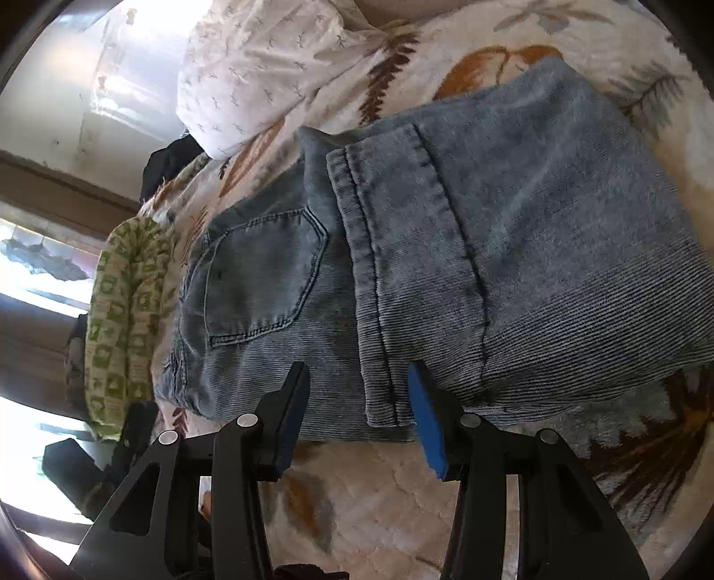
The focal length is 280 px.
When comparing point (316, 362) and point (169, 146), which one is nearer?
point (316, 362)

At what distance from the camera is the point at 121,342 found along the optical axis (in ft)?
1.208

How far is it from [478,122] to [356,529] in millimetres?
250

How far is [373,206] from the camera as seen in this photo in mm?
150

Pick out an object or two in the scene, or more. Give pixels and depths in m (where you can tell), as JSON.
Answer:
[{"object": "leaf-patterned bedspread", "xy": [402, 500], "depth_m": 0.118}, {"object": "white pillow", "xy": [268, 67]}, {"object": "folded jeans", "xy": [513, 250], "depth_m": 0.101}]

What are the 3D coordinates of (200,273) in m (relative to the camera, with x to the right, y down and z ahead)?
(-0.143, -0.022, 0.224)

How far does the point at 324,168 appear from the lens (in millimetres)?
172

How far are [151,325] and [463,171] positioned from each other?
568 mm

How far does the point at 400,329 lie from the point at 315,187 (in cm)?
11.4

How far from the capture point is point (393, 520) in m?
0.116

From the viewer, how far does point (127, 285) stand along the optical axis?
41.9 centimetres

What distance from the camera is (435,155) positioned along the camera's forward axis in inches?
5.24

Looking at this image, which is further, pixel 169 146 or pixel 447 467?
pixel 169 146

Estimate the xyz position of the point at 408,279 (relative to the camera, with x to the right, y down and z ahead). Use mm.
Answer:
(26, -9, 129)

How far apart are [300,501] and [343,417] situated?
0.301ft

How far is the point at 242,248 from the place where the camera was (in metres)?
0.220

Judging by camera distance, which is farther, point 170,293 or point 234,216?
point 170,293

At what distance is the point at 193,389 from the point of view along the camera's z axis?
0.206m
